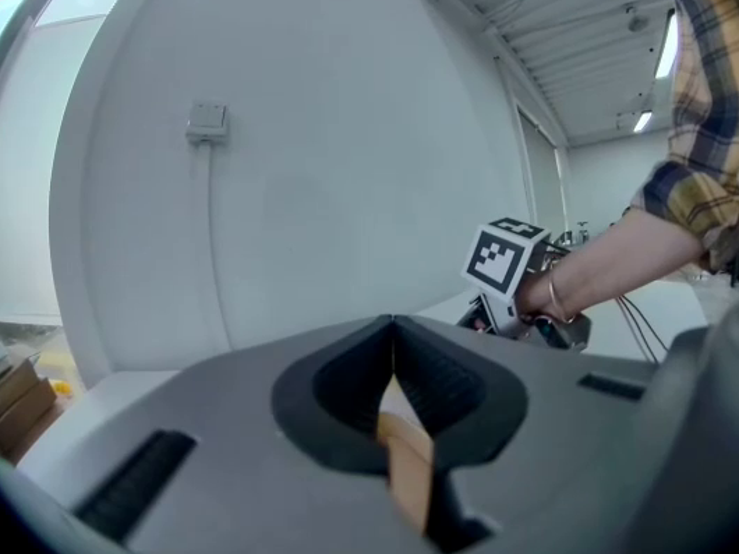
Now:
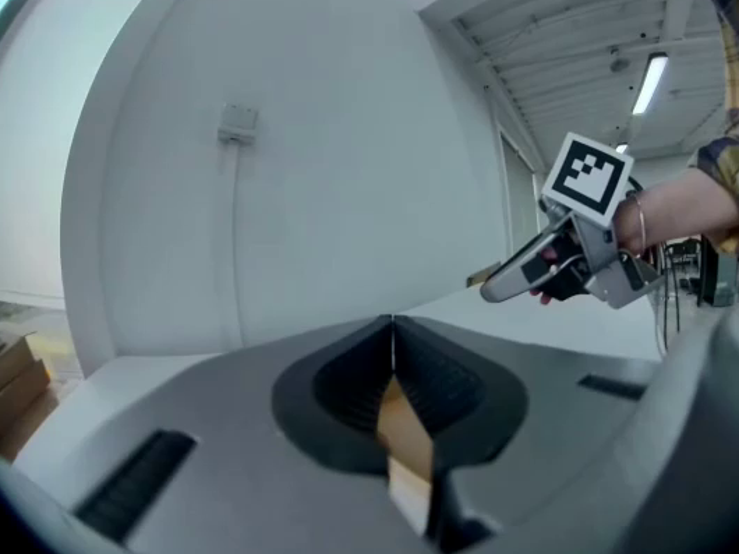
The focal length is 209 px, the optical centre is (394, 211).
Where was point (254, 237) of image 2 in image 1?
[234, 242]
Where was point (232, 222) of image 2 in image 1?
[209, 228]
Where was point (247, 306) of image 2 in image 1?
[233, 315]
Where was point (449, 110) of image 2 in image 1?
[456, 84]
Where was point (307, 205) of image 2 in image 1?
[290, 202]
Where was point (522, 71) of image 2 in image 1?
[533, 39]
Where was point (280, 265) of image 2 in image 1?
[265, 270]
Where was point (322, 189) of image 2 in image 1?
[307, 182]
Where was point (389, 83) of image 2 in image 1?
[382, 58]
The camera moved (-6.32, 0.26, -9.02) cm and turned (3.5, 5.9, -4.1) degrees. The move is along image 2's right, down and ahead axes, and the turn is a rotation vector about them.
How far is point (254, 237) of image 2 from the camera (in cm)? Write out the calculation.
Same point in image 1: (234, 242)
Lens distortion: too large to triangulate
Depth ≈ 43.6 cm
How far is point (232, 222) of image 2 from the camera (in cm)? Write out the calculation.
Same point in image 1: (209, 228)
Lens distortion: too large to triangulate
Depth ≈ 40.5 cm
